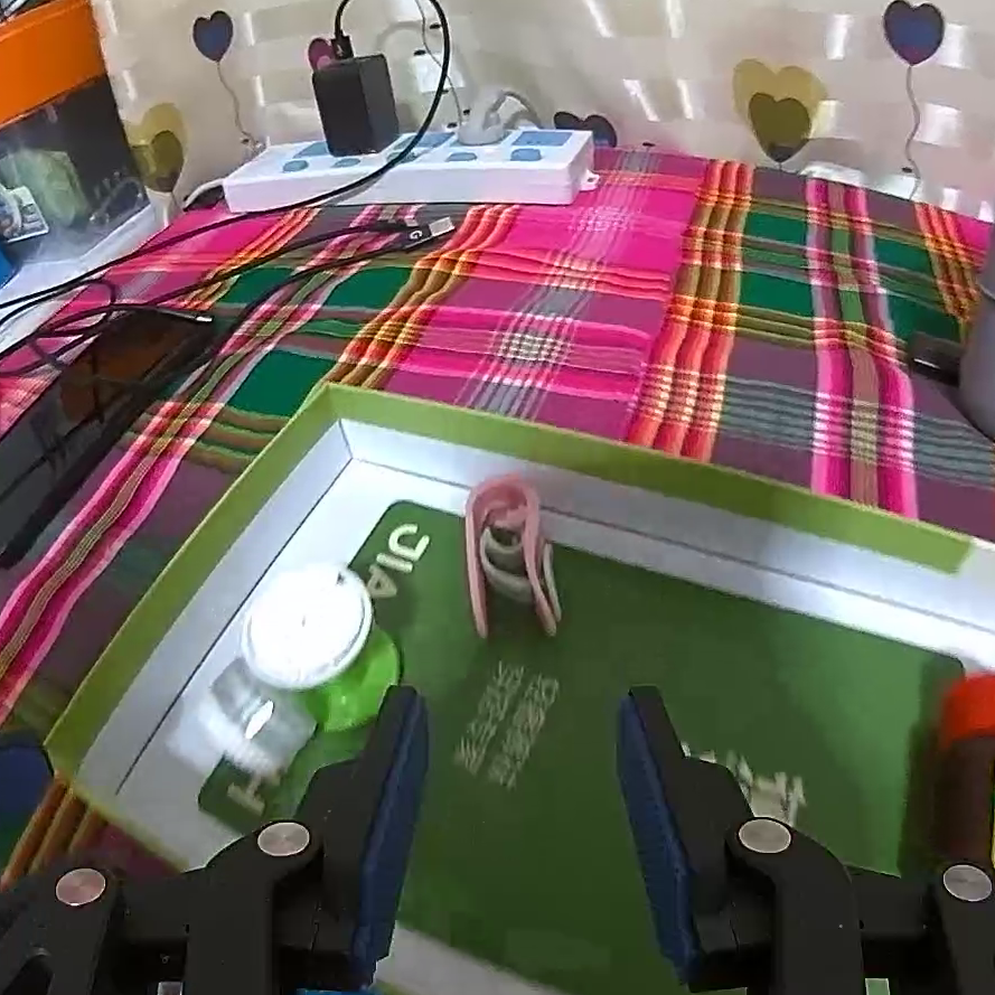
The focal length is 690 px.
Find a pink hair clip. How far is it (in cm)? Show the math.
Location: (505, 547)
Opposite edges: (466, 563), (551, 552)
Apparent span = sqrt((551 - 466)**2 + (563 - 552)**2) = 86 px
Actual span ~ 2.4 cm
Depth = focal length * actual span / apparent span = 690 * 2.4 / 86 = 19.3 cm
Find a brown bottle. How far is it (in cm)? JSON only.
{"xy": [989, 754], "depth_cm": 12.1}
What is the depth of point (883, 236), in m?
0.333
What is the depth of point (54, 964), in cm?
5.0
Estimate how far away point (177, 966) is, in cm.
6.3
